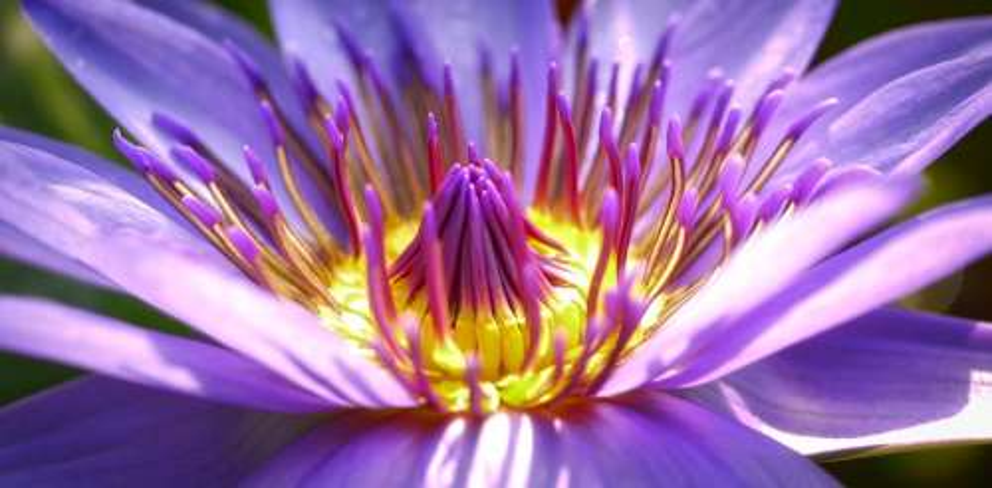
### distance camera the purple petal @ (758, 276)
172 mm.

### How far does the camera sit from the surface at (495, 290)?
213 mm.

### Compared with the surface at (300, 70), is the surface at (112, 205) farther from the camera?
No.

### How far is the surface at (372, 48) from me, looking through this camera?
250 mm.

